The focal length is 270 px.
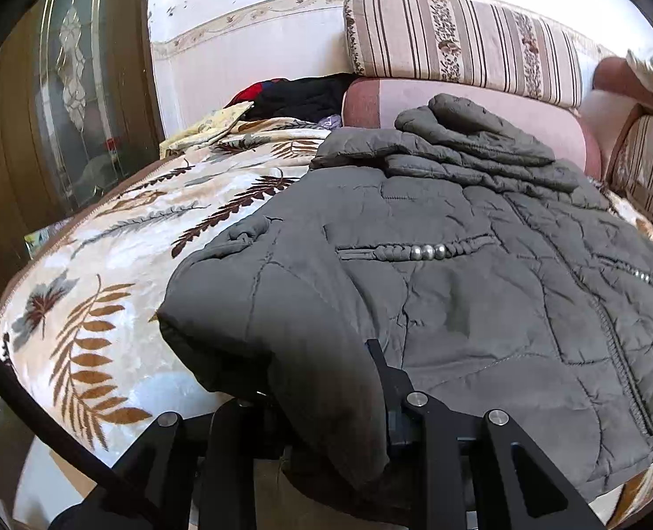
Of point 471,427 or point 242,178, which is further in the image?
point 242,178

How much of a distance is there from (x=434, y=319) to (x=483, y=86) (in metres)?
0.765

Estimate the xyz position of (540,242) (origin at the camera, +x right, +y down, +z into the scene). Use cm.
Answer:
(18.3, -2.2, 17.8)

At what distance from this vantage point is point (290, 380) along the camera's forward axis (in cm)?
6.7

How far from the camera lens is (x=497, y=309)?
0.412 feet

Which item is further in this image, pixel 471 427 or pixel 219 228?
pixel 219 228

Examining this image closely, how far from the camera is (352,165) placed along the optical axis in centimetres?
33.3

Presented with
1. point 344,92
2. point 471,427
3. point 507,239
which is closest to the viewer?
point 471,427

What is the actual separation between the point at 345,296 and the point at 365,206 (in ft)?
0.407

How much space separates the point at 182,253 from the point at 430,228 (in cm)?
23.0

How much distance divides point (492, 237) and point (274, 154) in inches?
18.92

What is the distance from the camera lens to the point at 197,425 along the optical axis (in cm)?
6.6

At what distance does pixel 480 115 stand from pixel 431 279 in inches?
13.07

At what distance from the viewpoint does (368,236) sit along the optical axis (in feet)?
0.649

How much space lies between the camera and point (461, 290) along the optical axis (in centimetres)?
14.3

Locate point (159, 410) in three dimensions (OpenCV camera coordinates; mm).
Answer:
(-95, 80, 115)

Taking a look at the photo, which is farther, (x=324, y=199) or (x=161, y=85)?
(x=161, y=85)

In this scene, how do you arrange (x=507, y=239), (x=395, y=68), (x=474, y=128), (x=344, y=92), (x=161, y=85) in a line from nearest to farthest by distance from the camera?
(x=507, y=239)
(x=474, y=128)
(x=395, y=68)
(x=344, y=92)
(x=161, y=85)

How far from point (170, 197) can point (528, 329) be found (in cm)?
47.6

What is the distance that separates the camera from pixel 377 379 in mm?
76

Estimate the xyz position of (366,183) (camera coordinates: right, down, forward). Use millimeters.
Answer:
(43, -89, 285)

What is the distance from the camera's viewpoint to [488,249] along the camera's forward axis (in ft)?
0.576

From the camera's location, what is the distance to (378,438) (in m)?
0.062
